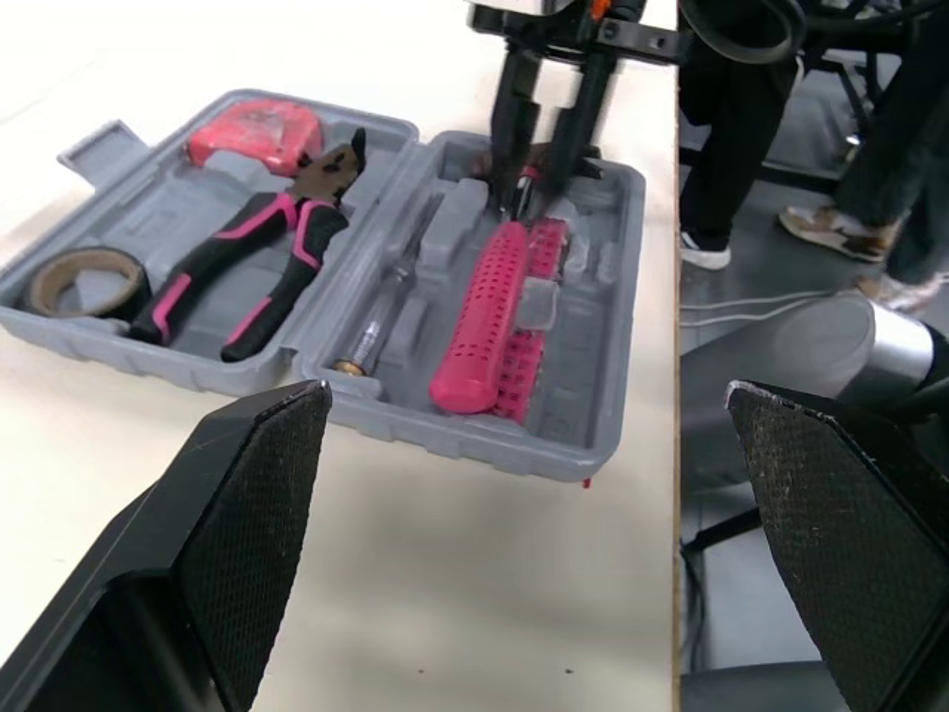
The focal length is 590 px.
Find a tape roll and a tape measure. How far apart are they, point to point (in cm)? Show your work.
Tape roll: pixel (82, 278), depth ≈ 24.1 cm
Tape measure: pixel (251, 126), depth ≈ 31.5 cm
Offset in the image plane ≈ 10.1 cm
Depth offset = 31.5 - 24.1 = 7.4 cm
Total distance = sqrt(offset in the image plane^2 + depth offset^2) = sqrt(10.1^2 + 7.4^2) = 12.5 cm
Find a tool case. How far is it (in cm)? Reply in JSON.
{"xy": [444, 430], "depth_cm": 20.0}
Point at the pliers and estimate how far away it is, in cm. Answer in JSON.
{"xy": [301, 254], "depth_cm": 25.4}
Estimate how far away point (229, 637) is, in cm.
6.4
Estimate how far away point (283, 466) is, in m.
0.081
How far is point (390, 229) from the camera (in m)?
0.270
